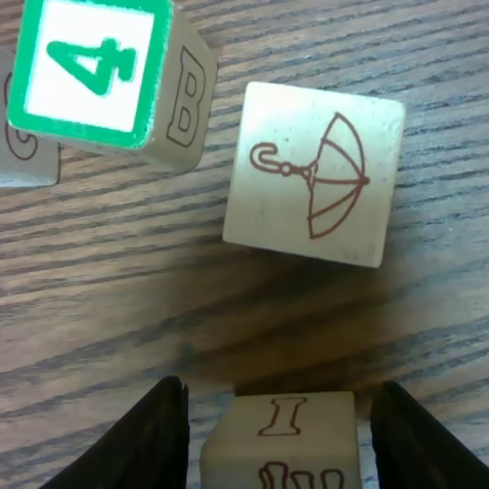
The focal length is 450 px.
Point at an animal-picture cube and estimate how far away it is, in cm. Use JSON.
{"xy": [282, 441], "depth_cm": 7.3}
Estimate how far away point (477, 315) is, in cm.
10.7
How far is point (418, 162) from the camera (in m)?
0.11
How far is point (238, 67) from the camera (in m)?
0.11
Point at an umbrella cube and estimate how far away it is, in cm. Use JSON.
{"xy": [320, 138], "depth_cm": 8.0}
